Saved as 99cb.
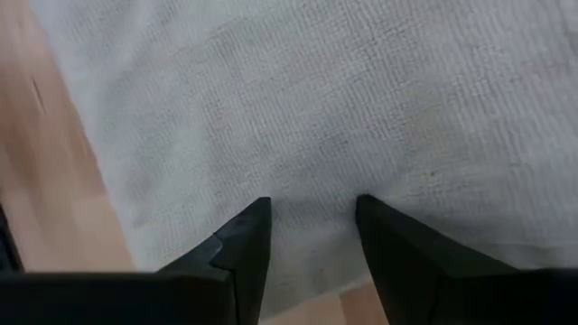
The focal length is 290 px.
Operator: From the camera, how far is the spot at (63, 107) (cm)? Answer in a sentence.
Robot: I'd say 13.9cm.
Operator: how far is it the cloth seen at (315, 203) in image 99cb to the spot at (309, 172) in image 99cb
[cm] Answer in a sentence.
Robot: It's about 1.2cm.
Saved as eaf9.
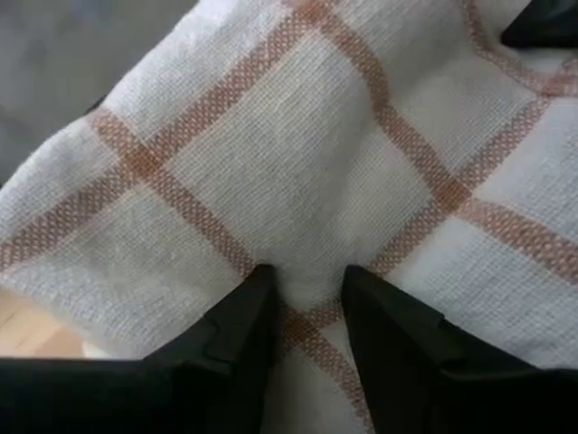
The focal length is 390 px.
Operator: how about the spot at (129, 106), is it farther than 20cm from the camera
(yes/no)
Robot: no
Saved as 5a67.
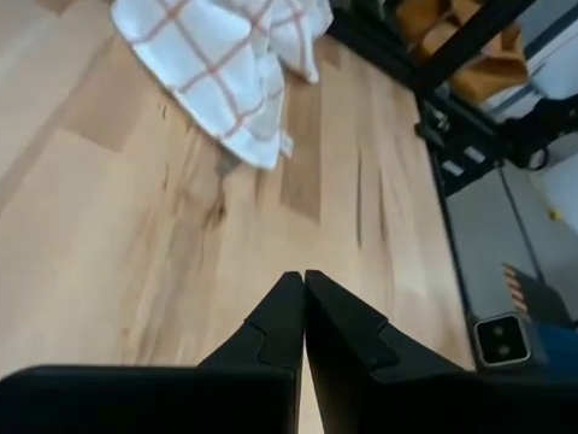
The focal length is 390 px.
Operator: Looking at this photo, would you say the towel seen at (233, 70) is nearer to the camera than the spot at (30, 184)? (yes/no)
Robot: no
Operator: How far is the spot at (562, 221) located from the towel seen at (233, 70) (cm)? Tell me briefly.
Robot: Roughly 316.3cm in a straight line.
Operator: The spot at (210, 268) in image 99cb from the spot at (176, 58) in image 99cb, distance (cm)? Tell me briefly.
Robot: About 9.2cm apart.
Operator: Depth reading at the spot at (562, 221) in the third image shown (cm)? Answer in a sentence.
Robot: I'd estimate 284.2cm.
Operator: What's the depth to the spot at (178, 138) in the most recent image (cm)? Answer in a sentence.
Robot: It's 31.2cm away.
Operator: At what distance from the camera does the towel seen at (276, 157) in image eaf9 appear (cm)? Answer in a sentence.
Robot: It's about 10.2cm away.
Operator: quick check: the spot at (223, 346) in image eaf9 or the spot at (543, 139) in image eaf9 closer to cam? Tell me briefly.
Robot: The spot at (223, 346) in image eaf9, I think.
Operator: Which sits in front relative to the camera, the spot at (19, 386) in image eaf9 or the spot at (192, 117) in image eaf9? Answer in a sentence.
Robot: It looks like the spot at (19, 386) in image eaf9 is nearer.
